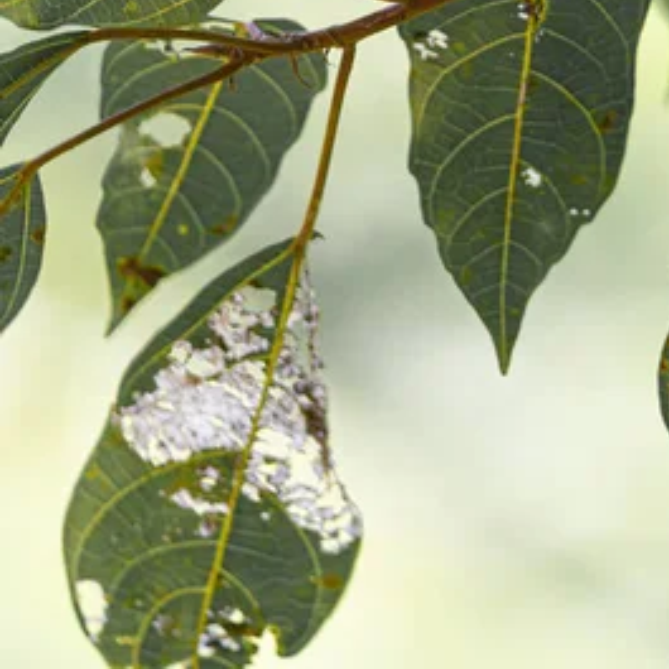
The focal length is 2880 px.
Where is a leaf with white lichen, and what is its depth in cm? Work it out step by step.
Position in the image: (215, 485)
Edge pixels: (175, 662), (271, 248)
Size in the image = sqrt((271 - 175)**2 + (662 - 248)**2) = 425 px
Real size ~ 9.8 cm
Distance = focal length * real size / size in the image = 2880 * 9.8 / 425 = 66.4 cm
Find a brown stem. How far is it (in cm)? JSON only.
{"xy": [402, 1], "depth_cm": 58.9}
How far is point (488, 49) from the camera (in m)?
0.655
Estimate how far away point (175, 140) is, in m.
0.701
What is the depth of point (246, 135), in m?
0.688
